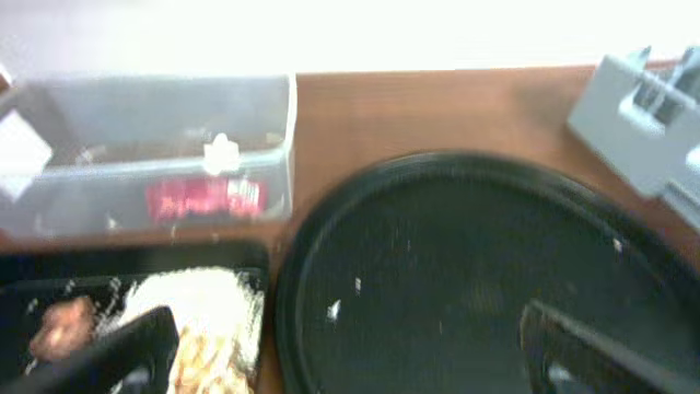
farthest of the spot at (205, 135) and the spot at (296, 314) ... the spot at (205, 135)
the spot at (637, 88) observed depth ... 0.395 m
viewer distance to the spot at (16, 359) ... 0.277 m
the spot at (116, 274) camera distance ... 0.326 m
